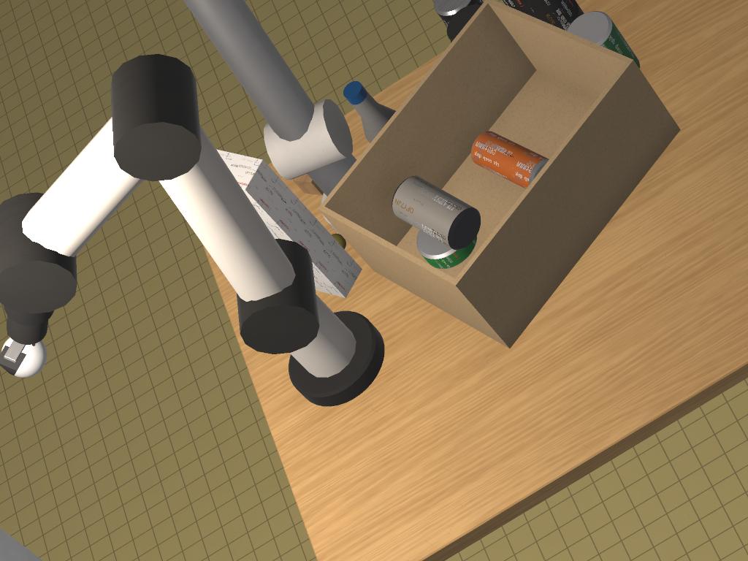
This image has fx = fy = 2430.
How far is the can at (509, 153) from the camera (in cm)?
351.0
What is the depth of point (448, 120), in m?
3.566
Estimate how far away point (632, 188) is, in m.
3.433
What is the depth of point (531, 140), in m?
3.577
